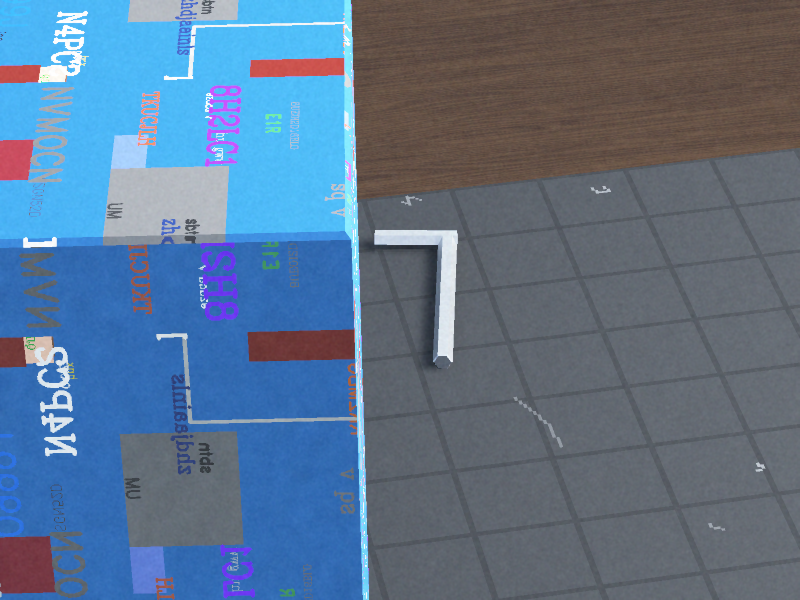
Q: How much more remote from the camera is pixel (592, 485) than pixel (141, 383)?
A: Something like 0.242 metres.
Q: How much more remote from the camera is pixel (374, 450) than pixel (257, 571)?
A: Something like 0.235 metres.
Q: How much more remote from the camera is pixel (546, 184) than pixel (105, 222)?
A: Something like 0.348 metres.
